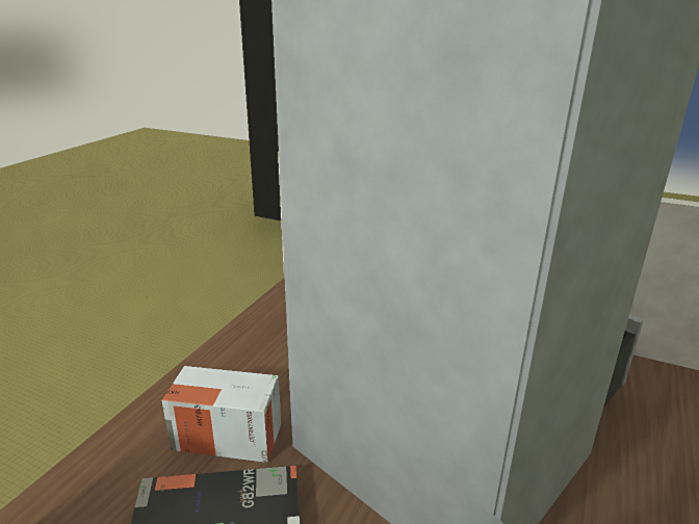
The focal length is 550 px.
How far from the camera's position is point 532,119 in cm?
33.4

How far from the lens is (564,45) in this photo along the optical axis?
0.31 meters

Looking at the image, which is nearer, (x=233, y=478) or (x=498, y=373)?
(x=498, y=373)

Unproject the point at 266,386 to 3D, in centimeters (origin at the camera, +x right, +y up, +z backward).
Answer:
(-10.0, -14.9, -64.9)

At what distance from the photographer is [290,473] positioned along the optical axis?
2.001 feet

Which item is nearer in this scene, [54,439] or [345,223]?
[345,223]

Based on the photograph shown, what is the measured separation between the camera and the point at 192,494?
0.58 meters

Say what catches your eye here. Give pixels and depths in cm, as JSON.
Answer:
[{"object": "box", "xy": [223, 413], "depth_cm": 62.0}]

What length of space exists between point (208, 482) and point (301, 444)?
0.12 meters

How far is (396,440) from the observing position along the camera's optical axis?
20.65 inches

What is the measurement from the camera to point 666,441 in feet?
2.27

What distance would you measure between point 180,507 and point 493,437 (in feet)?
1.11

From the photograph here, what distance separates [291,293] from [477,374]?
0.22 m

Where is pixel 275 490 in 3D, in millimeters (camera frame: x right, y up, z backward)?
(-81, -247, -589)

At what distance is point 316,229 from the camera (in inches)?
19.90

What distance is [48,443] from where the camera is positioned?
183.9cm

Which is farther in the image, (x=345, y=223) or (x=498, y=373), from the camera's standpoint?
(x=345, y=223)

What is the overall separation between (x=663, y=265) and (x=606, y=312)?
1.128 ft
